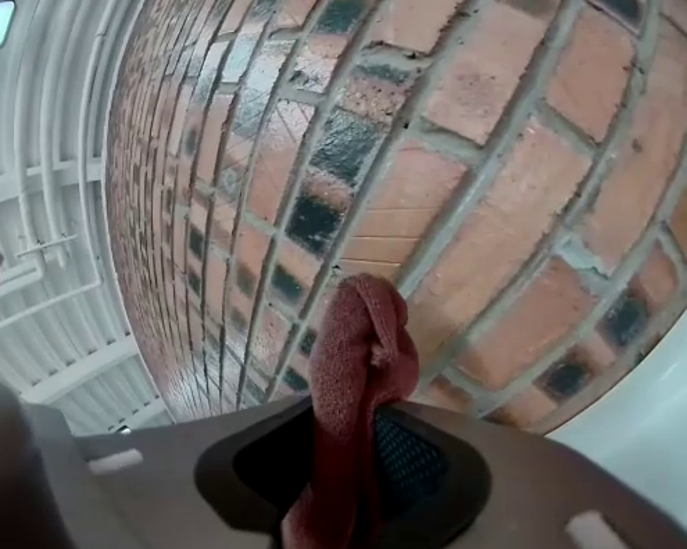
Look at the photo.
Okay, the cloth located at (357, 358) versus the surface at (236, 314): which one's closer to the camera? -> the cloth located at (357, 358)
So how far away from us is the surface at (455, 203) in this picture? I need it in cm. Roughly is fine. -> 12 cm
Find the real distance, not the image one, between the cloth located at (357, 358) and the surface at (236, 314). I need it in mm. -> 242 mm
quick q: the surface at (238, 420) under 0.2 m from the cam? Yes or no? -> yes
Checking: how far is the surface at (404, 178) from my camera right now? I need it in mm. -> 131 mm
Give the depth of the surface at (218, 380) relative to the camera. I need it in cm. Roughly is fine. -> 41 cm
